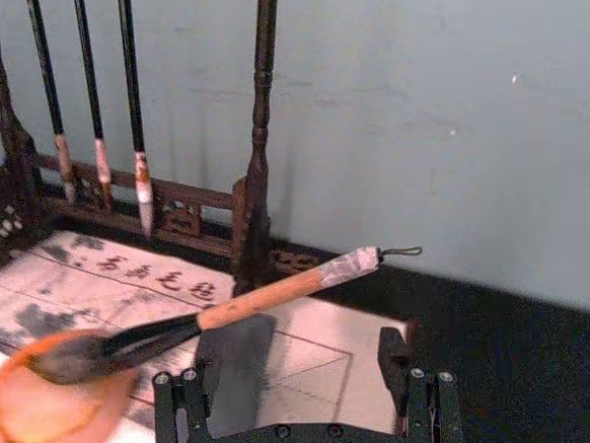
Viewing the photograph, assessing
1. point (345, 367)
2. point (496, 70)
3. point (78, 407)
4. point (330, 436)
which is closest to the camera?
point (330, 436)

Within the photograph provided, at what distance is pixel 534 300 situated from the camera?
1.355 ft

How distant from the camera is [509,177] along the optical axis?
374 millimetres

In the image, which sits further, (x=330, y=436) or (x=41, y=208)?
(x=41, y=208)

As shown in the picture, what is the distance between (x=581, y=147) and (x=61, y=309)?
473 mm

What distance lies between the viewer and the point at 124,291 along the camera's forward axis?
0.371 metres

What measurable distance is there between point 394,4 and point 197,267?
1.001ft

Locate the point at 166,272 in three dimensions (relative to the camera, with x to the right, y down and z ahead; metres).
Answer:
(-0.129, 0.051, 0.398)

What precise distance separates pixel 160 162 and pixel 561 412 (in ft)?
1.518

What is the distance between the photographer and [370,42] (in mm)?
353

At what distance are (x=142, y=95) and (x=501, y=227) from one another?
41.2 cm

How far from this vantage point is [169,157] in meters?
0.481

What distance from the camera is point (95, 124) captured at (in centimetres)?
32.0

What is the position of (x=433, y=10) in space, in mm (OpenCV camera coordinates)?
(115, -175, 329)

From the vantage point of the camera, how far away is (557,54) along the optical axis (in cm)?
32.0

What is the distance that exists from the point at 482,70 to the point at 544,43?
0.047 metres

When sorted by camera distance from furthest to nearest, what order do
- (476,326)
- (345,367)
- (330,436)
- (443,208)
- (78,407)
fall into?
(443,208) > (476,326) > (345,367) > (78,407) > (330,436)

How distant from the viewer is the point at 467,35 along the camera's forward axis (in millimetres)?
331

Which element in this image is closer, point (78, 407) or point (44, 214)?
point (78, 407)

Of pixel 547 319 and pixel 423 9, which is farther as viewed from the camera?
pixel 547 319

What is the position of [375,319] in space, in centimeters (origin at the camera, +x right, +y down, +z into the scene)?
(7.2, 8.8, 36.2)

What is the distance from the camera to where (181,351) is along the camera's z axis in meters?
0.312

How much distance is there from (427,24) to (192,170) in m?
0.296
